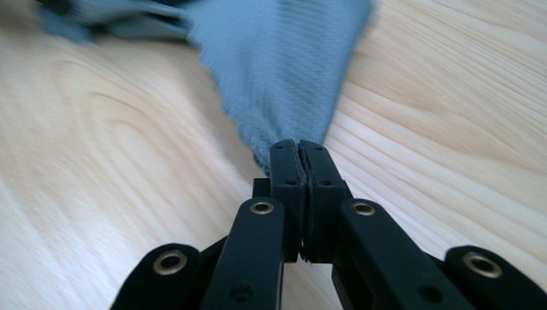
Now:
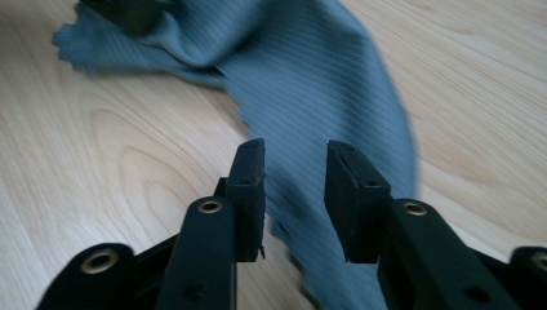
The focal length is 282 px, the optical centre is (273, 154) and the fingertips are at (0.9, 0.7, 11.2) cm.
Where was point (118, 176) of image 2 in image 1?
[83, 117]
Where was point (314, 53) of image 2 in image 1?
out of view
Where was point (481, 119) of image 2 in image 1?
[429, 56]
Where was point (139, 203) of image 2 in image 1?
[106, 139]
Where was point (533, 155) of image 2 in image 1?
[476, 85]
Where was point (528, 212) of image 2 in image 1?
[469, 132]
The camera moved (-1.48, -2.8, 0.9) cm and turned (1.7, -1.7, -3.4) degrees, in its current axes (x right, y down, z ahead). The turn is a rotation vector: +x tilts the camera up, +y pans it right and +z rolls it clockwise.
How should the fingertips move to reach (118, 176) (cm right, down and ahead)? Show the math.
Same point in image 1: (83, 117)
Lens distortion: small
Without the rotation = (83, 117) rotated by (-1.7, 1.7, 3.4) degrees = (98, 115)
Parallax in y = 115 - 176 = -61 px
Pixels from centre = 115 - 154 = -39 px
Depth = (focal length * move down - pixels from centre * move ahead) / parallax = (282 * (-2.8) - (-39) * 0.9) / (-61) = (-789.6 - (-35.1)) / (-61) = -754.5 / (-61) = 12.4 cm
Right of the camera = (x - centre x) * depth / focal length = (118 - 273) * 12.4 / 282 = -6.8 cm
Down from the camera = (y - centre y) * depth / focal length = (176 - 154) * 12.4 / 282 = 1.0 cm
From the fingertips = (right, down, depth) - fingertips = (-6.8, 1.0, 12.4) - (0.9, 0.7, 11.2) = (-7.7, 0.3, 1.2) cm
Would closing now pinch that exact spot? no
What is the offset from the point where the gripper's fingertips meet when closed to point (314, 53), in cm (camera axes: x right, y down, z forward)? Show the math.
Same point in image 1: out of view, so can't triangulate
Depth ~ 13.0 cm
Right of the camera = (x - centre x) * depth / focal length = (314 - 273) * 13.0 / 282 = 1.9 cm
Down from the camera = (y - centre y) * depth / focal length = (53 - 154) * 13.0 / 282 = -4.7 cm
From the fingertips = (right, down, depth) - fingertips = (1.9, -4.7, 13.0) - (0.9, 0.7, 11.2) = (1.0, -5.4, 1.8) cm
Would closing now pinch that exact spot? no
